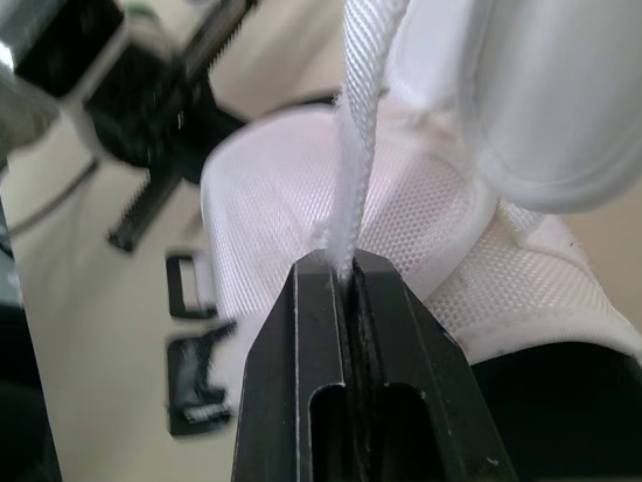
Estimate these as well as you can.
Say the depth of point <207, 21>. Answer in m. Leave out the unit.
0.183
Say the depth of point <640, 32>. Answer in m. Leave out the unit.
0.089
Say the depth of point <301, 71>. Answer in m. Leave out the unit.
0.237
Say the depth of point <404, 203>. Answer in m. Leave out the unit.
0.116
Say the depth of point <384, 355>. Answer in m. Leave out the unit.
0.064
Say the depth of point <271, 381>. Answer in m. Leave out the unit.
0.061
